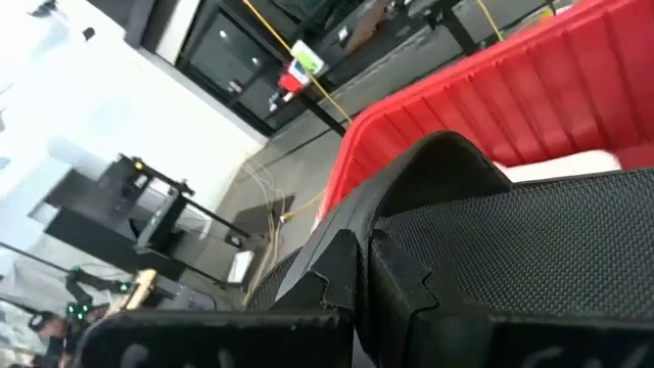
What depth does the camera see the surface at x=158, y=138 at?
13.6 ft

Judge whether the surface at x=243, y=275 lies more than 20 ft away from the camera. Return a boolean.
false

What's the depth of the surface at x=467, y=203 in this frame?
0.5 ft

